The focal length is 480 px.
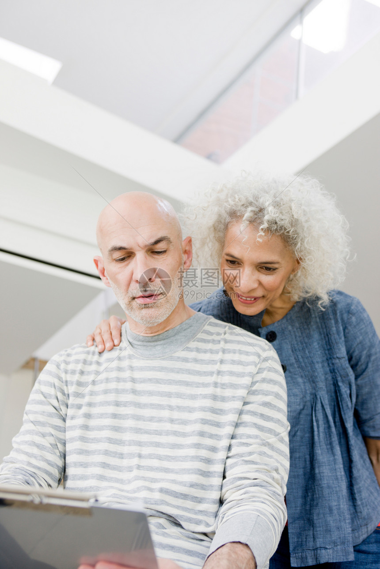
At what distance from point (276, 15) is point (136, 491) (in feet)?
10.0

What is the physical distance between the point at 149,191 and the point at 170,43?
1.69m

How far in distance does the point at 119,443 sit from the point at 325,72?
2.17 metres

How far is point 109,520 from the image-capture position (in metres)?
0.54

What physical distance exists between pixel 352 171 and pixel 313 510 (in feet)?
3.76

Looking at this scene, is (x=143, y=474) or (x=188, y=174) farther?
(x=188, y=174)

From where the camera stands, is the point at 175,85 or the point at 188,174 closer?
the point at 188,174

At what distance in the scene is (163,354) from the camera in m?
1.07

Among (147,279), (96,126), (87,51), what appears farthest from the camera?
(87,51)

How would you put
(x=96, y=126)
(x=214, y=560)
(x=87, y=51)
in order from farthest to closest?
(x=87, y=51), (x=96, y=126), (x=214, y=560)

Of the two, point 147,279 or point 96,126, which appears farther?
point 96,126

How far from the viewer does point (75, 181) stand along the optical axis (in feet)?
6.57

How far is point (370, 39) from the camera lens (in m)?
1.60

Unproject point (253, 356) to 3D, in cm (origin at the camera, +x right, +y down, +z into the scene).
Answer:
(14, 15, 103)

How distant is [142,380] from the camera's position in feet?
3.40

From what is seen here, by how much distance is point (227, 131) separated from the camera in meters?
3.34

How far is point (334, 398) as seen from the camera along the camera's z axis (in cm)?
128

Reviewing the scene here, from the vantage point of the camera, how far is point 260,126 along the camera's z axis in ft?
9.84

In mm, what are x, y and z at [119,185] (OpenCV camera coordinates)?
(-280, -399, 1938)

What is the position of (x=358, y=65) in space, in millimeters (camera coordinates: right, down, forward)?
(570, -742, 1638)

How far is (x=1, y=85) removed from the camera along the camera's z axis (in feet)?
5.56

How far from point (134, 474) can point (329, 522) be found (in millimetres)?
540

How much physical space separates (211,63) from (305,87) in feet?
3.39
